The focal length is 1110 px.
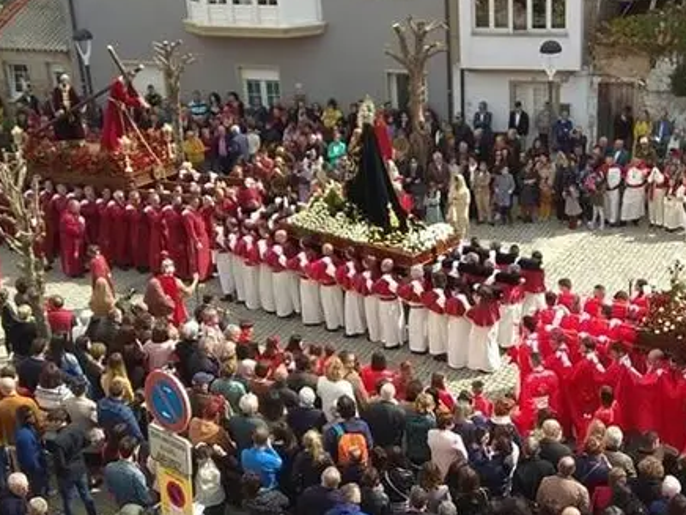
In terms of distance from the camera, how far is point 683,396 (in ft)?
42.1

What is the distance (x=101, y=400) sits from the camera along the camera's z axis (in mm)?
13154

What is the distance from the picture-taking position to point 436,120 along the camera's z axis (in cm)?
2602

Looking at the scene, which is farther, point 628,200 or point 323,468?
point 628,200

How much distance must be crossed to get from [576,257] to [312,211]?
5.05m

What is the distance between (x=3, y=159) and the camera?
838 inches

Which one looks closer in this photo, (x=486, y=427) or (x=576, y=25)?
(x=486, y=427)

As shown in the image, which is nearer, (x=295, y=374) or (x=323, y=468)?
(x=323, y=468)

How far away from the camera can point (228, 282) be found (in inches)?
772

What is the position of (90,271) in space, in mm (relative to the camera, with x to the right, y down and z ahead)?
(-4603, 257, 20778)

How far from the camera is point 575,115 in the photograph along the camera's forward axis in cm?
2609

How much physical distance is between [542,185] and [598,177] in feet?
3.98

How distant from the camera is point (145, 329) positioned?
49.4ft

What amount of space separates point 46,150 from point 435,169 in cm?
764

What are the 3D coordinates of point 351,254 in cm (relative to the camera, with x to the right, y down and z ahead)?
(15, -5, 1792)

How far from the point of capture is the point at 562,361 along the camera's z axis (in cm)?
1384

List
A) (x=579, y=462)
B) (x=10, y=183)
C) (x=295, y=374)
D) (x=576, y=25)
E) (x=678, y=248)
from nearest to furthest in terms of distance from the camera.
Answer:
(x=579, y=462) → (x=295, y=374) → (x=10, y=183) → (x=678, y=248) → (x=576, y=25)

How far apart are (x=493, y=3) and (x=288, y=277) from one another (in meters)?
10.5

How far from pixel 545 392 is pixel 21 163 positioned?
835cm

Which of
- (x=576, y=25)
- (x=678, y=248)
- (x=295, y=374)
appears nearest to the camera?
(x=295, y=374)

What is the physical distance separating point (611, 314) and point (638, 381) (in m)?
1.60

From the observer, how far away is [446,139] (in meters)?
24.0

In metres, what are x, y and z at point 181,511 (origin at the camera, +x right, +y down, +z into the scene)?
(-1.37, 2.17, 9.69)
